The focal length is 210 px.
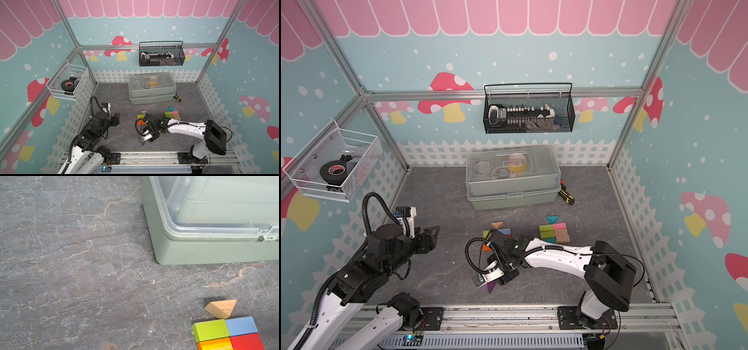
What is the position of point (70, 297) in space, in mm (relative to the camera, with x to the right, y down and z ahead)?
(-117, 55, 352)

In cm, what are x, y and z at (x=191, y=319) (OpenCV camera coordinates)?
(9.7, 9.7, 37.2)

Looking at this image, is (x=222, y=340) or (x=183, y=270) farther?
(x=183, y=270)

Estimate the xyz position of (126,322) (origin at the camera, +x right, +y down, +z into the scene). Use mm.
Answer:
(-21, 95, 347)

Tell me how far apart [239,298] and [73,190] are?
424mm

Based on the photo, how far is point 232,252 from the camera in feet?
1.324

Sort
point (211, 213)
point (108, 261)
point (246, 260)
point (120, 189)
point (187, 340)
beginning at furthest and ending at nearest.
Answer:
point (120, 189) > point (246, 260) > point (108, 261) > point (187, 340) > point (211, 213)

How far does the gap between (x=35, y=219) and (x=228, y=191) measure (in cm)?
35.7

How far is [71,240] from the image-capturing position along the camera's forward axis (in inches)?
16.32

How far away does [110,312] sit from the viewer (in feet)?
1.149

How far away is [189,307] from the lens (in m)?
0.383

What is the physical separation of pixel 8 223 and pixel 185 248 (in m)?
0.337

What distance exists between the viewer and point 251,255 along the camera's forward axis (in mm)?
431

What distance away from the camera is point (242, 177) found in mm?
284

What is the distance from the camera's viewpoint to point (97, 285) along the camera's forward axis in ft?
1.222

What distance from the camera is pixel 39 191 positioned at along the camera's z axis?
46.6cm

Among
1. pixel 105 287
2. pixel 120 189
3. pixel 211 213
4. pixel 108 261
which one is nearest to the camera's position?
pixel 211 213

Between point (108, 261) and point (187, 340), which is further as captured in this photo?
point (108, 261)

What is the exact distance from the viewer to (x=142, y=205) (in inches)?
19.85

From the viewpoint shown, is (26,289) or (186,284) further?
(186,284)

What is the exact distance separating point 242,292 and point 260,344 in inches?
4.21

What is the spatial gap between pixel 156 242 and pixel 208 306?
0.149 meters

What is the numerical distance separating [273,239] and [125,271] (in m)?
0.275
